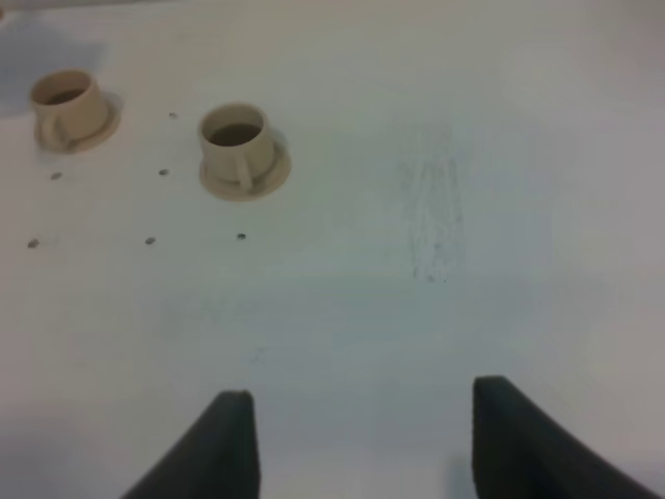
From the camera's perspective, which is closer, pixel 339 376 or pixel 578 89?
pixel 339 376

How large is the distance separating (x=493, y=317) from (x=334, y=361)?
9.8 cm

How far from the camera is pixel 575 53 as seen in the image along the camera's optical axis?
529 mm

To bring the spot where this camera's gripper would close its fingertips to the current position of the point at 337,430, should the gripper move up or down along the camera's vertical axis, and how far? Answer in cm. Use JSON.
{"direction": "down", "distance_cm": 6.6}

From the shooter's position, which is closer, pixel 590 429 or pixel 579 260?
pixel 590 429

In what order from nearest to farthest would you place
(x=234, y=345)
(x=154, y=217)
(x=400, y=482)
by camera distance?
(x=400, y=482) < (x=234, y=345) < (x=154, y=217)

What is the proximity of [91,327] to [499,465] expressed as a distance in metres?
0.34

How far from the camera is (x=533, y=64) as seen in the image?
0.52 metres

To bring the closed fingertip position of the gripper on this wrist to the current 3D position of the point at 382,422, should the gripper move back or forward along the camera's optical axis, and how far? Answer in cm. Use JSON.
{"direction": "forward", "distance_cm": 21.9}

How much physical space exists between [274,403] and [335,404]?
33 mm

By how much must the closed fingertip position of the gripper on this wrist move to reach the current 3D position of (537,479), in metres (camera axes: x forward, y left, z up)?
(-0.036, -0.024, 0.000)

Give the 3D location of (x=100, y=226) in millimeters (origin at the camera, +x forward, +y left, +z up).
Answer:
(439, 162, 17)

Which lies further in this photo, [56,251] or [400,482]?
[56,251]

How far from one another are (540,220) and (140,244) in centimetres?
26.7

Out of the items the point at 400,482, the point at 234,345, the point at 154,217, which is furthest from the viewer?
the point at 154,217

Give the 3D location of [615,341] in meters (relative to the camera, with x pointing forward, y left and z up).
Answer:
(0.361, -0.159, -0.051)

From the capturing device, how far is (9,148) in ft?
1.63

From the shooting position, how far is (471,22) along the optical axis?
1.853ft

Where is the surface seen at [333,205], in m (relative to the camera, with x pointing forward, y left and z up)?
(0.439, 0.001, 0.031)

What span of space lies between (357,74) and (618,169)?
0.22 metres

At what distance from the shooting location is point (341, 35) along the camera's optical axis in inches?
22.19

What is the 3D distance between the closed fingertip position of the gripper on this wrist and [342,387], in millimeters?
238

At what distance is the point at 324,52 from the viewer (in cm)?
54.9

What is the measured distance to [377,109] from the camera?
0.50 metres

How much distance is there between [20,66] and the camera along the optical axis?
0.56 meters

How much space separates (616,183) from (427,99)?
15.5 cm

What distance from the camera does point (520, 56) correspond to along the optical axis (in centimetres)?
53.0
